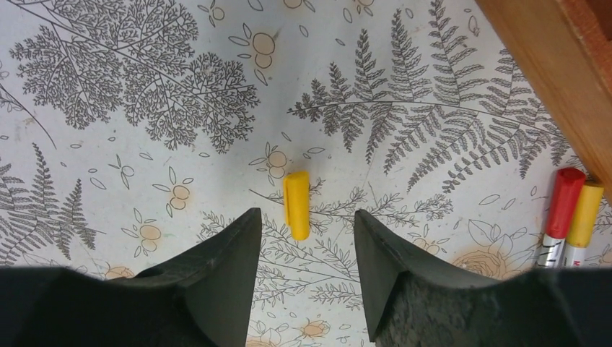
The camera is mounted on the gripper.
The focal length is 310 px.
> Say whether the yellow pen cap located at (296, 186) is less than 2 inches from the pincer tips. Reply YES or NO.
YES
